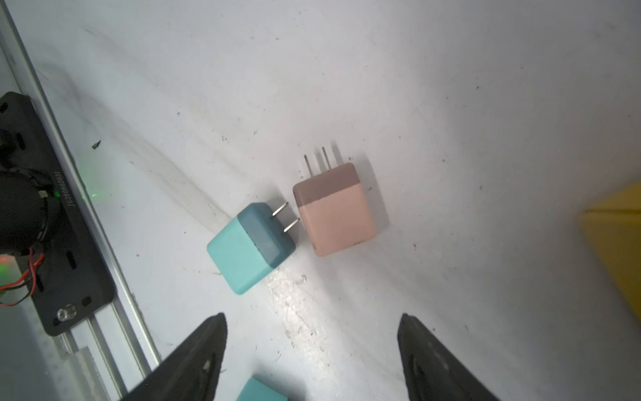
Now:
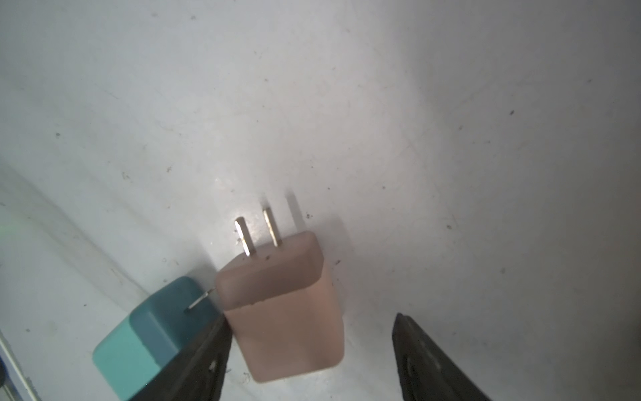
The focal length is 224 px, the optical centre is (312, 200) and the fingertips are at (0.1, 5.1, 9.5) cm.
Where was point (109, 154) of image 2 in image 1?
[213, 125]
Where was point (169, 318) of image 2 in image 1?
[263, 217]
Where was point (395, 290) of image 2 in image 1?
[409, 205]
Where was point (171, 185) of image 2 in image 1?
[256, 142]
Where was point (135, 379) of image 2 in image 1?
[238, 260]
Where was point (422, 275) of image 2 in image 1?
[427, 194]
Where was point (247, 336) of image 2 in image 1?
[314, 222]
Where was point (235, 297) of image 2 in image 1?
[307, 196]
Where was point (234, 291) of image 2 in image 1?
[306, 194]
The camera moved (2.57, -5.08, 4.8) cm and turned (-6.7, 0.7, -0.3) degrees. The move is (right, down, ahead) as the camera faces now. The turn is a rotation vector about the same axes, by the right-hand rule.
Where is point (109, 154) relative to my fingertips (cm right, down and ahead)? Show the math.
In image 1: (213, 125)
Lens distortion: small
Corrected for the turn = (213, 125) rotated by (6.7, -0.7, 0.3) degrees = (205, 93)
Parallax in x = 205 − 109 = 96 px
Pixels from centre = 205 − 312 = -107 px
Depth = (focal length × move right − pixels from centre × move ahead) ÷ parallax = (224 × 2.57 − (-107) × 4.8) ÷ 96 = (575.68 − (-513.6)) ÷ 96 = 1089.28 ÷ 96 = 11.3 cm
Right of the camera ≈ -10.3 cm
Down from the camera ≈ -2.2 cm
Offset = (right, down, depth) − fingertips = (-10.3, -2.2, 11.3) − (0.1, 5.1, 9.5) = (-10.4, -7.3, 1.8) cm
If I closed now, would that point be between the fingertips? no
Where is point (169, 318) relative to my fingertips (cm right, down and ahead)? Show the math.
In image 1: (263, 217)
Lens distortion: small
Corrected for the turn = (263, 217) rotated by (6.7, -0.7, 0.3) degrees = (260, 191)
Parallax in y = 191 − 318 = -127 px
Pixels from centre = 191 − 200 = -9 px
Depth = (focal length × move down − pixels from centre × move ahead) ÷ parallax = (224 × (-5.08) − (-9) × 4.8) ÷ (-127) = (-1137.92 − (-43.2)) ÷ (-127) = -1094.72 ÷ (-127) = 8.6 cm
Right of the camera ≈ -5.5 cm
Down from the camera ≈ 4.2 cm
Offset = (right, down, depth) − fingertips = (-5.5, 4.2, 8.6) − (0.1, 5.1, 9.5) = (-5.6, -0.9, -0.9) cm
If I closed now, would that point be between the fingertips? no
